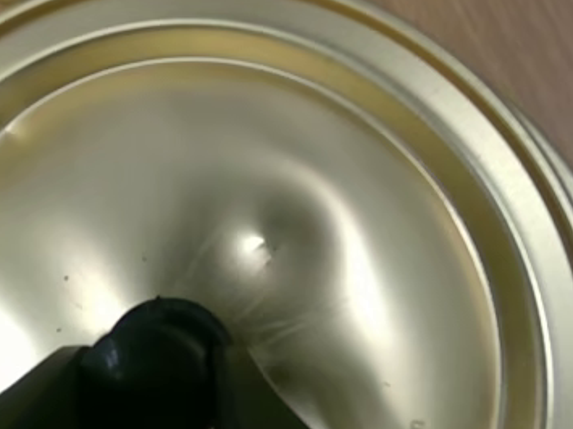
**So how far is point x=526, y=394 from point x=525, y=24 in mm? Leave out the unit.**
120

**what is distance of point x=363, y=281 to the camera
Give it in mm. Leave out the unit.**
145

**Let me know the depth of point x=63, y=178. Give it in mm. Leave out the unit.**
146

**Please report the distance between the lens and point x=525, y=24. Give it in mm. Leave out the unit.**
201

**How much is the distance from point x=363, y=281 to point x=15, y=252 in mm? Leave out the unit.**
83

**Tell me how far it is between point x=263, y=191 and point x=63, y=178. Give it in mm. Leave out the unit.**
48

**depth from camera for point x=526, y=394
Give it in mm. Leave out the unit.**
134

